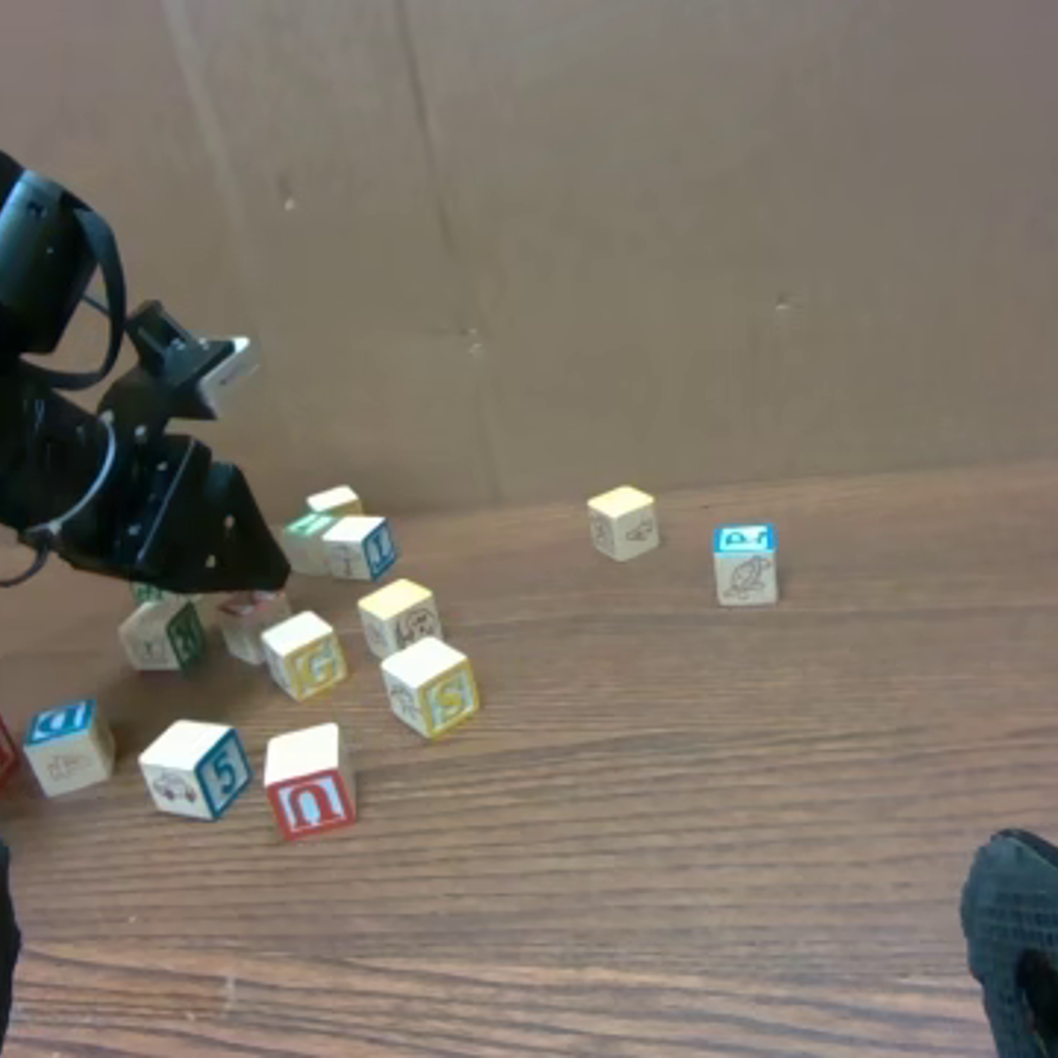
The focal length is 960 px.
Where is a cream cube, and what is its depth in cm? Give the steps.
Position in the image: (424, 674)
Opposite edges: (409, 647), (453, 727)
Size in pixels = sqrt((453 - 409)^2 + (727 - 647)^2) = 91 px
Real size ≈ 4.1 cm
Depth = focal length * real size / size in pixels = 960 * 4.1 / 91 = 43.3 cm
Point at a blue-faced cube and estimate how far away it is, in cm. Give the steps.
Position in the image: (745, 542)
Opposite edges: (746, 524), (746, 603)
Size in pixels = 603 - 524 = 79 px
Real size ≈ 4.0 cm
Depth = focal length * real size / size in pixels = 960 * 4.0 / 79 = 48.6 cm
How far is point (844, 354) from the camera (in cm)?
57.3
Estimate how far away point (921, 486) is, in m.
0.571
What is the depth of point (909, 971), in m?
0.283
